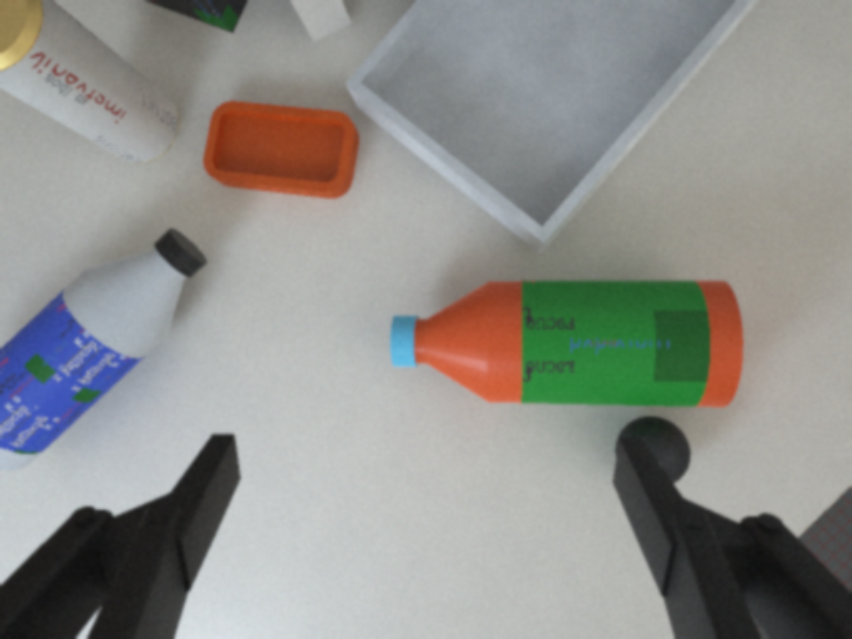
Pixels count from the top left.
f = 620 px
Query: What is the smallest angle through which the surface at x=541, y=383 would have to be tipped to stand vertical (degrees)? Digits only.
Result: 46
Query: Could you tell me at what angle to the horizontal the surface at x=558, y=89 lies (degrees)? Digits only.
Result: 0
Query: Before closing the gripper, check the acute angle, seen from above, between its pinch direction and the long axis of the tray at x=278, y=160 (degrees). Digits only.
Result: 8
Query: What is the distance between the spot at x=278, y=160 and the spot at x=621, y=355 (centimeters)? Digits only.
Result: 25
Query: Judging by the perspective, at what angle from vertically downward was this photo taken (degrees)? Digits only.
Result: 9
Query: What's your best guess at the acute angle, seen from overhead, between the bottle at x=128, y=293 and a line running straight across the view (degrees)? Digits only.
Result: 42
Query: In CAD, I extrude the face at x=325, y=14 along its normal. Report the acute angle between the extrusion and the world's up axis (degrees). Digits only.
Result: 90
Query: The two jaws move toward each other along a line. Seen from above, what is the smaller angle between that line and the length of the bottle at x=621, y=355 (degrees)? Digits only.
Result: 0
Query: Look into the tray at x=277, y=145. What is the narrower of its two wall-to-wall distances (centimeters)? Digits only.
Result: 4
